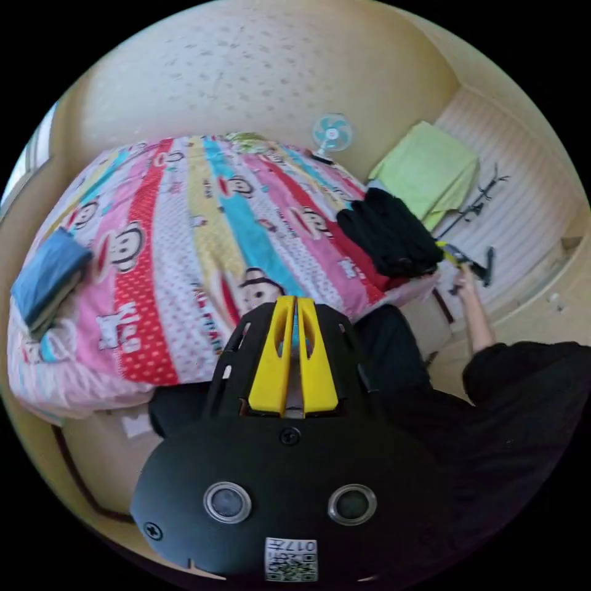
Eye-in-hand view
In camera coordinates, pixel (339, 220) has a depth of 642 millimetres.
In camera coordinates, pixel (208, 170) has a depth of 598 millimetres.
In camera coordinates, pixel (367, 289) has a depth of 557 millimetres.
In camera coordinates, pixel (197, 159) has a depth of 626 millimetres.
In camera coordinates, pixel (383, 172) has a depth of 1629 millimetres.
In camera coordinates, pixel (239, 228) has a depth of 486 millimetres.
